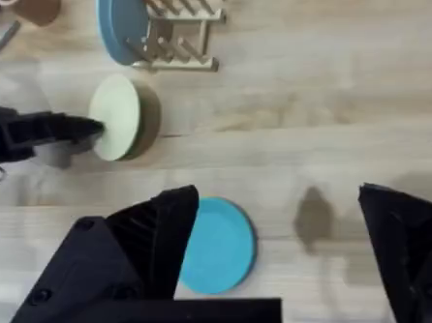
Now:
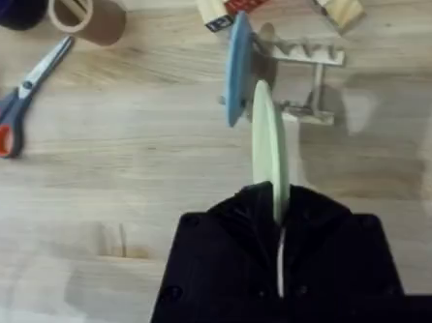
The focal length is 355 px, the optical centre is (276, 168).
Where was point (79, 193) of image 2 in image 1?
hidden
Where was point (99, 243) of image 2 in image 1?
[18, 195]
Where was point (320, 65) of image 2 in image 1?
[203, 21]
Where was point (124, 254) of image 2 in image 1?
[38, 203]
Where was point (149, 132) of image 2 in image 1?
[69, 92]
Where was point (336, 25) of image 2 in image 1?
out of view
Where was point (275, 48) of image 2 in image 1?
[168, 11]
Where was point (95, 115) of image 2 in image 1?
[29, 82]
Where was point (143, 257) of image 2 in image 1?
[55, 204]
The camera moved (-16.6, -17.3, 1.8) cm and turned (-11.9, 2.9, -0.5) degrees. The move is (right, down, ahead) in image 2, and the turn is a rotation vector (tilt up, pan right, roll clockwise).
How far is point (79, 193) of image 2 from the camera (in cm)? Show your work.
In image 1: hidden, so can't triangulate
Depth ~ 48.0 cm
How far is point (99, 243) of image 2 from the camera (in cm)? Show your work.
In image 1: (18, 195)
Lens distortion: small
With the camera's turn undone = (18, 195) rotated by (11.9, -2.9, 0.5) degrees = (-12, 118)
Parallax in y = 118 - 243 = -125 px
Pixels from centre = 118 - 168 = -50 px
Depth = (focal length * move down - pixels from centre * move ahead) / parallax = (355 * (-17.3) - (-50) * 1.8) / (-125) = (-6141.5 - (-90)) / (-125) = -6051.5 / (-125) = 48.4 cm
